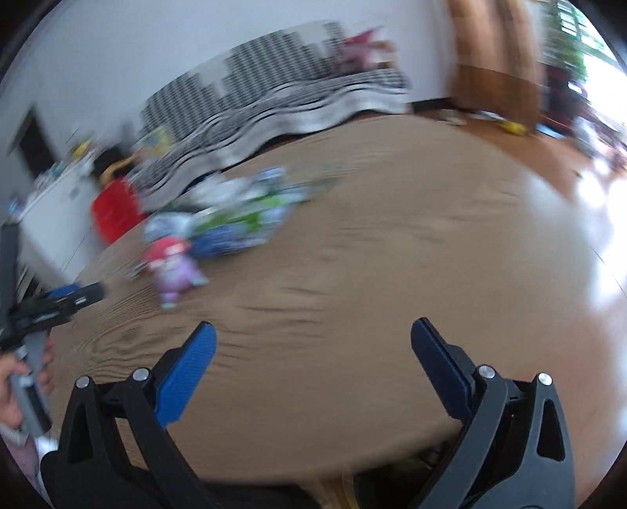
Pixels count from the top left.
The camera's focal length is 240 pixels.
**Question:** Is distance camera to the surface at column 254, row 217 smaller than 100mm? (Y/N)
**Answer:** N

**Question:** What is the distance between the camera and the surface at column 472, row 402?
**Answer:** Approximately 53mm.

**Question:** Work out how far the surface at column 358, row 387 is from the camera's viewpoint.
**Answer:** I'd say 140mm.

